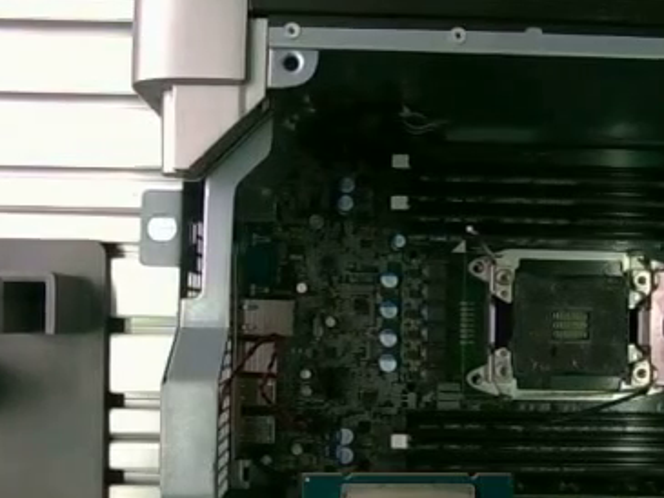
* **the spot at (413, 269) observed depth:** 36 centimeters.
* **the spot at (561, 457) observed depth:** 35 centimeters.
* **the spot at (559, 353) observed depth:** 35 centimeters.
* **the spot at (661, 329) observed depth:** 35 centimeters.
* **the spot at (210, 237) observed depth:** 23 centimeters.
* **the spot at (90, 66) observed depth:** 40 centimeters.
